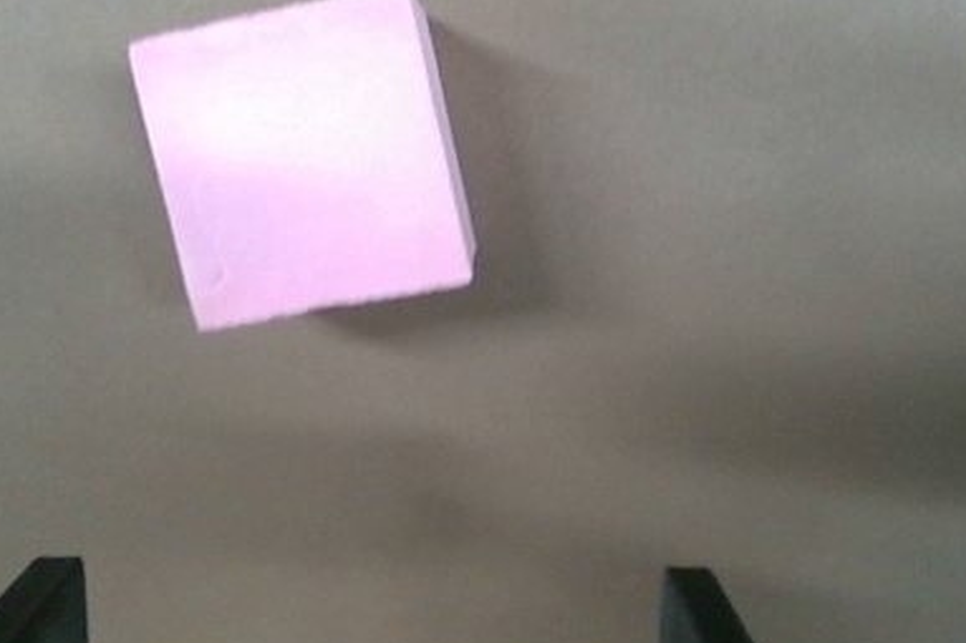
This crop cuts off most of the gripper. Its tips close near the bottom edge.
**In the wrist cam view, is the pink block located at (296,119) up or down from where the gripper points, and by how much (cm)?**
Up: 8.4 centimetres.

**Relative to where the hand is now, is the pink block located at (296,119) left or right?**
Left.

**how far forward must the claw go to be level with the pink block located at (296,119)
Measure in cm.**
4.1 centimetres.

